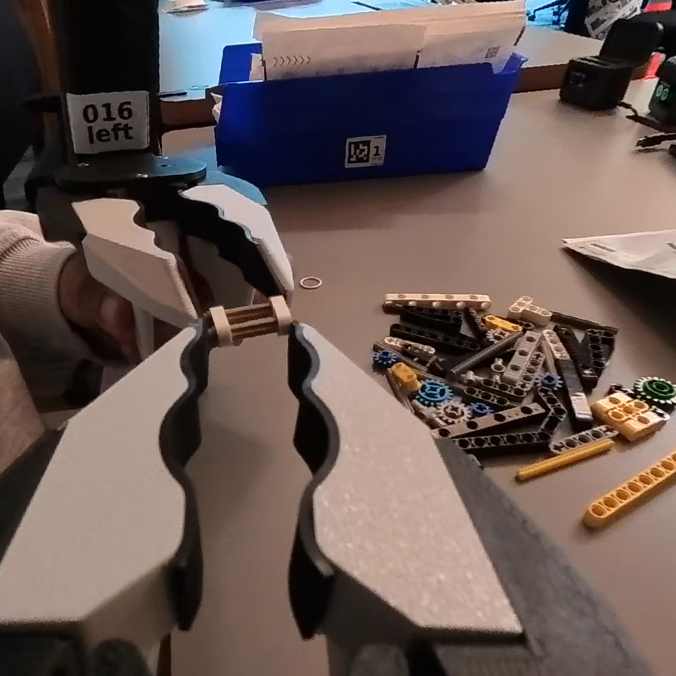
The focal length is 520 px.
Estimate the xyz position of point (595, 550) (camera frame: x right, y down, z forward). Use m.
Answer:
(0.105, 0.092, 0.236)

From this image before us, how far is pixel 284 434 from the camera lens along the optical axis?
27.8 cm

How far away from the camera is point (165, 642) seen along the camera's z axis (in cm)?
18.9

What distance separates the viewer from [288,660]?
0.608ft

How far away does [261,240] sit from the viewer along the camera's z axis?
0.17 meters

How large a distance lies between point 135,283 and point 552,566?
13.7cm

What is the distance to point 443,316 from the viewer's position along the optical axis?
36.1 cm

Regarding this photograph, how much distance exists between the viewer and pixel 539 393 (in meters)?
0.30

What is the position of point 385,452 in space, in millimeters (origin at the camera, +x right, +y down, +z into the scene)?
(7, 20, 91)

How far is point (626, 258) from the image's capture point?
0.42m

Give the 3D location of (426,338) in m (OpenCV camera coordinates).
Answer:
(0.051, 0.002, 0.341)

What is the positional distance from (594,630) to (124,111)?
0.888ft

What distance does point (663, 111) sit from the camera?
72.1 cm

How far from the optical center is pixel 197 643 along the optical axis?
0.611ft

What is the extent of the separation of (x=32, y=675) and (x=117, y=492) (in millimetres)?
28
